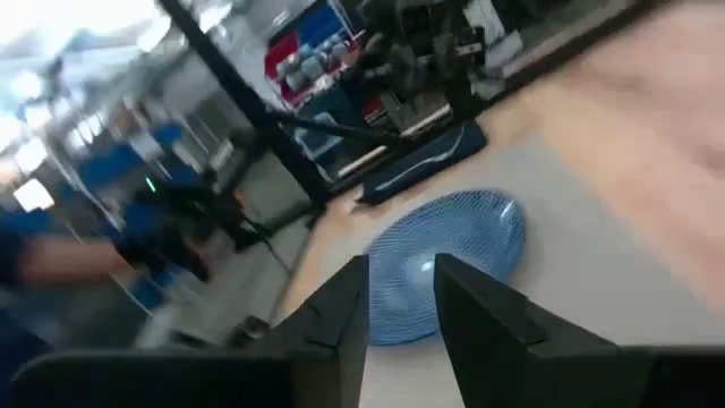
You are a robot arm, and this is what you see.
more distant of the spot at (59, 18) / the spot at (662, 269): the spot at (59, 18)
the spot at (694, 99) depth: 364 millimetres
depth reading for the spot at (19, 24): 3478 millimetres
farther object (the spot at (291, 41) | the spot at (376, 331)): the spot at (291, 41)
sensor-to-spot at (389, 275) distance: 432 millimetres
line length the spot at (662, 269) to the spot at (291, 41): 4686 millimetres
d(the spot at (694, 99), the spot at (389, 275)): 362 millimetres
